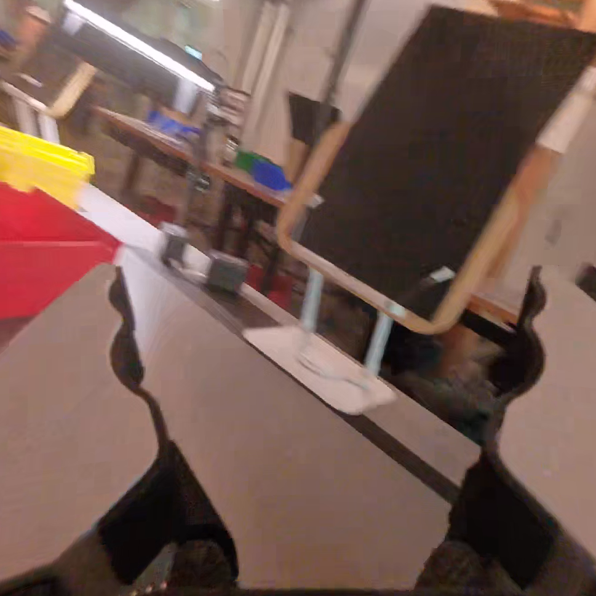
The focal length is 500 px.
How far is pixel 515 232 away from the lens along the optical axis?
2.750 metres

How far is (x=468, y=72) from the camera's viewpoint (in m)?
0.703

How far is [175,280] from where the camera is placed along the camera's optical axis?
92.6 centimetres

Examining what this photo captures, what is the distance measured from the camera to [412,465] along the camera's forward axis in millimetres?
629

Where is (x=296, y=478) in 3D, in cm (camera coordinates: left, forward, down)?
(-0.3, 52.6, 18.8)

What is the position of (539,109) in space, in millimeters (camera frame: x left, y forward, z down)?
(-324, 632, -252)

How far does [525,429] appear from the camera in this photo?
75 millimetres

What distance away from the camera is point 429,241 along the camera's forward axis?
2.189 ft

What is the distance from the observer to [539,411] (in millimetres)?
79

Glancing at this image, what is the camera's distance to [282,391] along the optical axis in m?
0.683

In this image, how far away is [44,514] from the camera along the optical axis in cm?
6.7
